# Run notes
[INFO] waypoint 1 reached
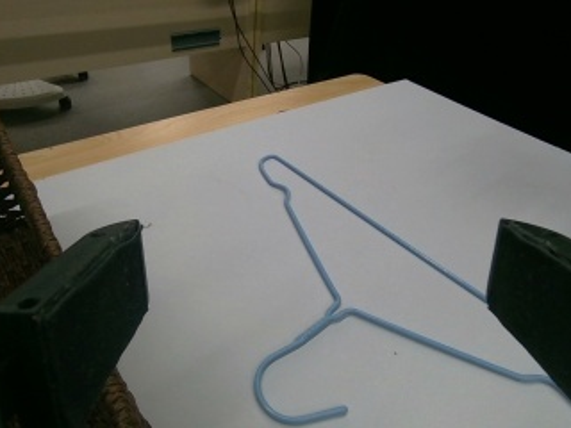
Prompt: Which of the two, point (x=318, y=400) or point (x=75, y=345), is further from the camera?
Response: point (x=318, y=400)

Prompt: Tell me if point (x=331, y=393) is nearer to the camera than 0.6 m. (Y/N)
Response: Y

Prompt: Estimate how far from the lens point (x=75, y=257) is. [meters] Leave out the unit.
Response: 0.073

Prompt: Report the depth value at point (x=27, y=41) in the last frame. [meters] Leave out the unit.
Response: 1.149

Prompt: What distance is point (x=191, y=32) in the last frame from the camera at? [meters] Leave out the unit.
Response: 1.498

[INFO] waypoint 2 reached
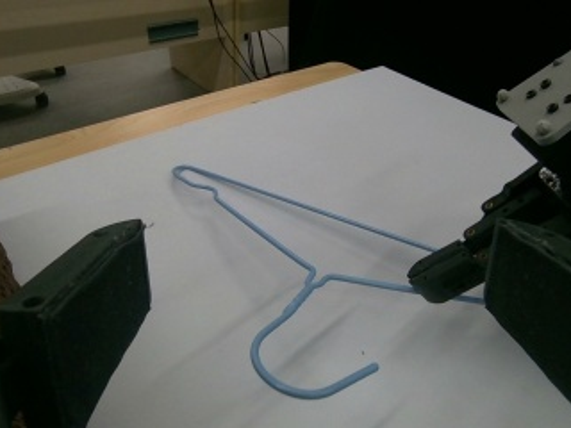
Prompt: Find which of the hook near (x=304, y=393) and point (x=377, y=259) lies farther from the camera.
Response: point (x=377, y=259)

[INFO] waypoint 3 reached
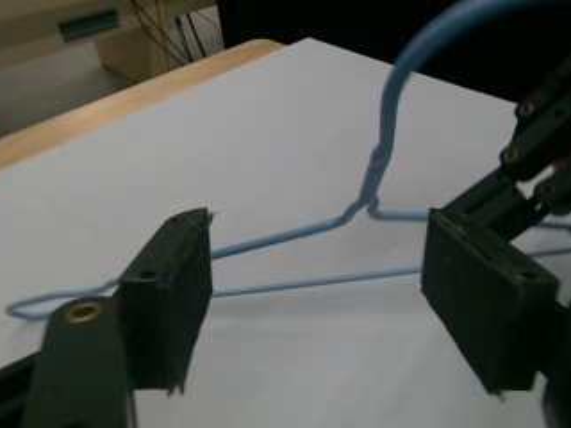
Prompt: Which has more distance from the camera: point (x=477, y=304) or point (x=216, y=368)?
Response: point (x=216, y=368)

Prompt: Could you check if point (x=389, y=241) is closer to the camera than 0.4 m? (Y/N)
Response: Y

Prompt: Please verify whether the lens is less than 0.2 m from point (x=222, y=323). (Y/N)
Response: N

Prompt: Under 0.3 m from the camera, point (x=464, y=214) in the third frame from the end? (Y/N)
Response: N

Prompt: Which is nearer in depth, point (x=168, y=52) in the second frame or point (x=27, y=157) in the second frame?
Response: point (x=27, y=157) in the second frame

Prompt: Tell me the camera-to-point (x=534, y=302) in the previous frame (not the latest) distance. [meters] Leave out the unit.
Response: 0.079

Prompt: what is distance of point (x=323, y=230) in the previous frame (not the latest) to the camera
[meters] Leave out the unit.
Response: 0.354

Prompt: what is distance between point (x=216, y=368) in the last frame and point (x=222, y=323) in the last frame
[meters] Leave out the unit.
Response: 0.029

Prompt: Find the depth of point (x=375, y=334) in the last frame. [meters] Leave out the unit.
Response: 0.240

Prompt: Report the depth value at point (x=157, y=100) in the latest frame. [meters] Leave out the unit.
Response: 0.484

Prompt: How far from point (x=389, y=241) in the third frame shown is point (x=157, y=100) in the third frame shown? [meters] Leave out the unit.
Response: 0.346

